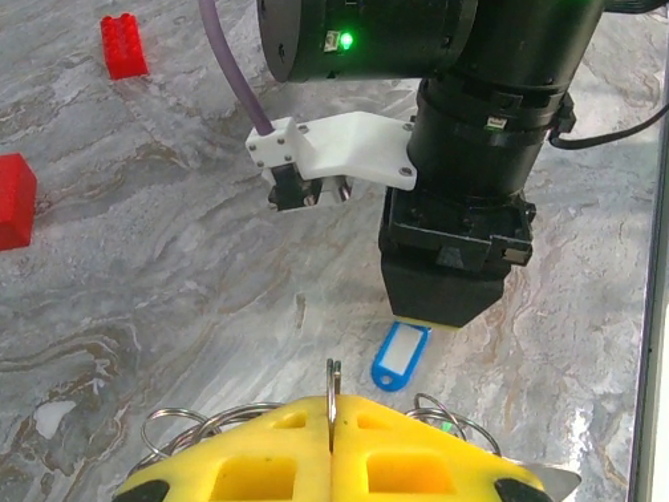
From this vantage point, how far off is the point at (444, 391)? Measure in inches. Roughly is fine.
=> 12
Is the point at (64, 501) or is the point at (507, 334) the farther one from the camera?
=> point at (507, 334)
Guess how far the point at (190, 125) is from the lens. Measure in inches. Roughly is fine.
=> 16
The point at (474, 56) is how far from the point at (64, 501)? Measure in inches. Roughly is fine.
=> 11
How much more remote from the camera is the point at (462, 409) than the point at (474, 56)? Measure in inches. Roughly is fine.
=> 4
How far apart are the point at (190, 125) and the point at (444, 391) in real space, point to point? Measure in inches. Roughly is fine.
=> 11
Does the point at (359, 494) fall at a range of less than 5 inches from the camera?
=> Yes
